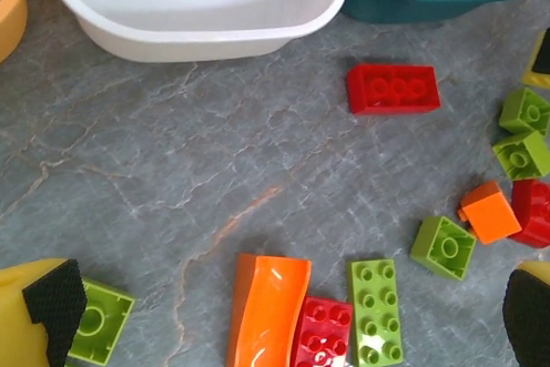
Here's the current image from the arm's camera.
If the gripper stays where it is, which is closer to its fingertips, the lime plate at column 375, row 313 or the orange curved brick at column 266, row 313? orange curved brick
From the camera's view, to reach the lone red brick at column 391, row 88, which way must the orange curved brick at column 266, row 313 travel horizontally? right
In screen terms, is the lone red brick at column 391, row 88 up or down from the orange curved brick at column 266, row 313? up
